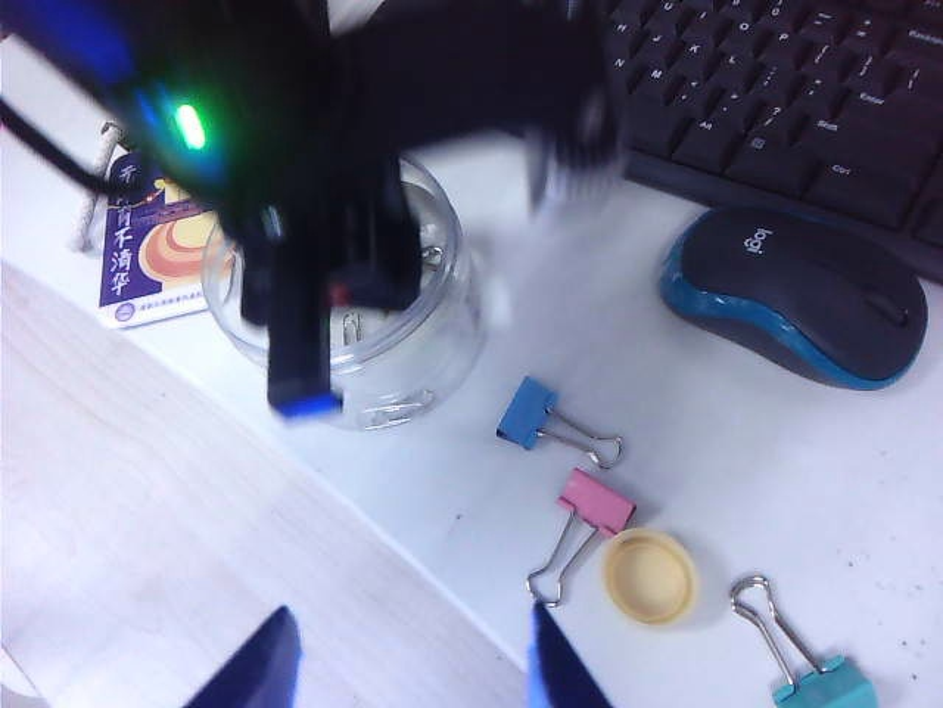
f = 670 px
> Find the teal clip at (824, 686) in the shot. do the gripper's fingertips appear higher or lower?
higher
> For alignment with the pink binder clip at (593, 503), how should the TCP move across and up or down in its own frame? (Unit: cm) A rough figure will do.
right 5, down 10
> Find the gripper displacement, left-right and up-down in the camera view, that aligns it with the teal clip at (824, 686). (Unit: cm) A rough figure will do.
right 12, down 12
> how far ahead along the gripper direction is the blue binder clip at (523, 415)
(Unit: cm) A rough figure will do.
15
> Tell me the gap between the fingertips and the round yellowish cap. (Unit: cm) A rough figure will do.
16
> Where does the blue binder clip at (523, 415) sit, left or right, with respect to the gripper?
right
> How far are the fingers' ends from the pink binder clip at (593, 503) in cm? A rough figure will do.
16
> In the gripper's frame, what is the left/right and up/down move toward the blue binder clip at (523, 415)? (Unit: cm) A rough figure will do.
right 2, down 8
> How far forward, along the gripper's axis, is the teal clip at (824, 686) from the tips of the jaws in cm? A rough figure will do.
6
